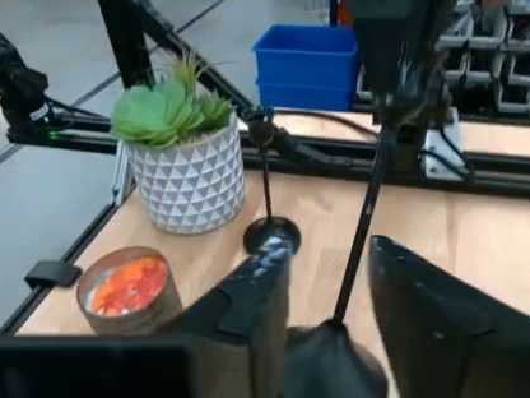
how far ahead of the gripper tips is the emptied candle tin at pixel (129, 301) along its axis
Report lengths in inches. I'd say 6.9 in.
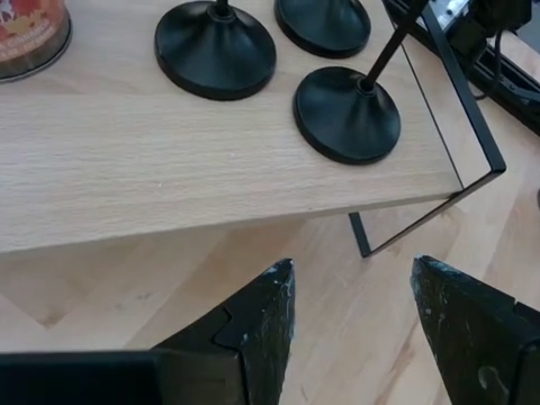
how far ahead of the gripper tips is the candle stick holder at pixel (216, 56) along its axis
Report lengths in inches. I'd say 4.7 in.
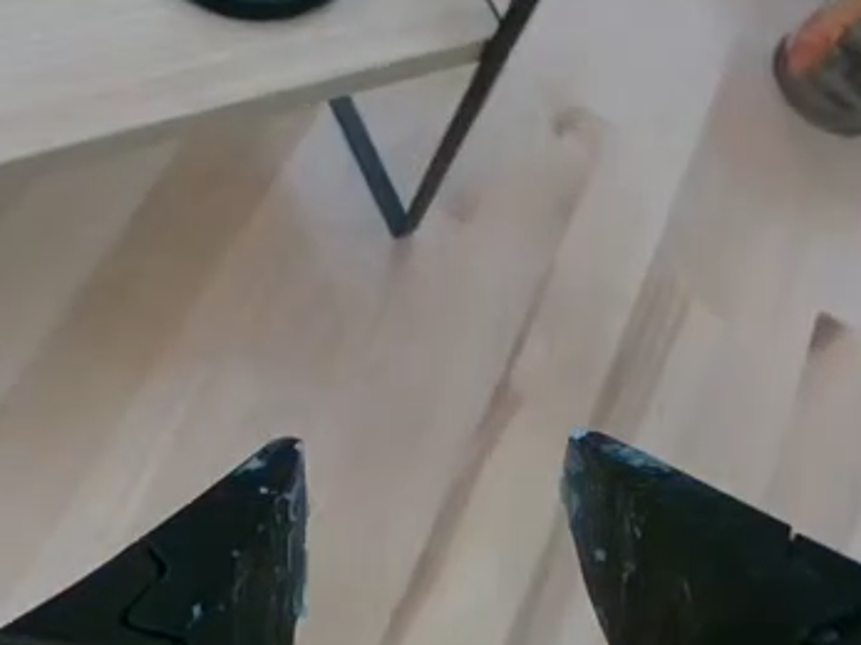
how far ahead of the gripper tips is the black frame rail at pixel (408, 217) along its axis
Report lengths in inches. I'd say 10.9 in.
